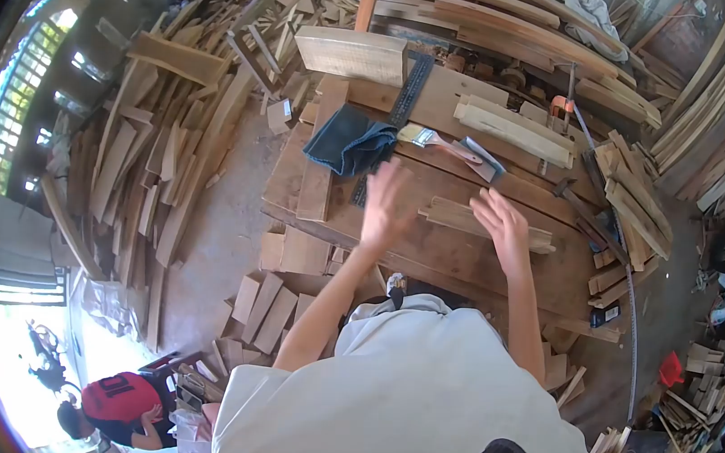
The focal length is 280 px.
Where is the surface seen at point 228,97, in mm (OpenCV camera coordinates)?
(-968, -890, 1629)

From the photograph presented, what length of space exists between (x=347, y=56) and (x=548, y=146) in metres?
0.51

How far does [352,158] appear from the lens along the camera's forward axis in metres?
0.56

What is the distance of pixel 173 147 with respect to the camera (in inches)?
58.76

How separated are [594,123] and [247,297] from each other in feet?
6.00

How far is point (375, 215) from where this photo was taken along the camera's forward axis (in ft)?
1.61

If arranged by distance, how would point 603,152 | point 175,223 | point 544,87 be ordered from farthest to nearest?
point 175,223 → point 544,87 → point 603,152

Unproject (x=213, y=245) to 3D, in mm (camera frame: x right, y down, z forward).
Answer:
(-954, 128, 1578)

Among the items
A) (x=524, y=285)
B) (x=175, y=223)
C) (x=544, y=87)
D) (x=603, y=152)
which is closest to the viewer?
(x=524, y=285)

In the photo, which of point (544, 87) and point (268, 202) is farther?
point (544, 87)

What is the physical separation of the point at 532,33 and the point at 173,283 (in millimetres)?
2331

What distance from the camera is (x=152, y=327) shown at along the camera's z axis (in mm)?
1534

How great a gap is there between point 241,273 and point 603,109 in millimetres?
1883

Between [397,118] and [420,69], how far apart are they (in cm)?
16.6

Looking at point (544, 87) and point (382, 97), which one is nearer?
point (382, 97)

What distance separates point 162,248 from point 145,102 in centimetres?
111.6

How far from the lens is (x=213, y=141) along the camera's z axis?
160.1cm

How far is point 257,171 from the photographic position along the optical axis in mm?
1626

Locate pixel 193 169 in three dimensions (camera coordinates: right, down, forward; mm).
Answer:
(-1132, -358, 1566)

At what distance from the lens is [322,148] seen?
56.5cm

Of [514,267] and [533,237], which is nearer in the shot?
[514,267]

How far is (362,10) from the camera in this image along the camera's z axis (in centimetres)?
62.3

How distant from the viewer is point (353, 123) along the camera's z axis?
58.2 cm
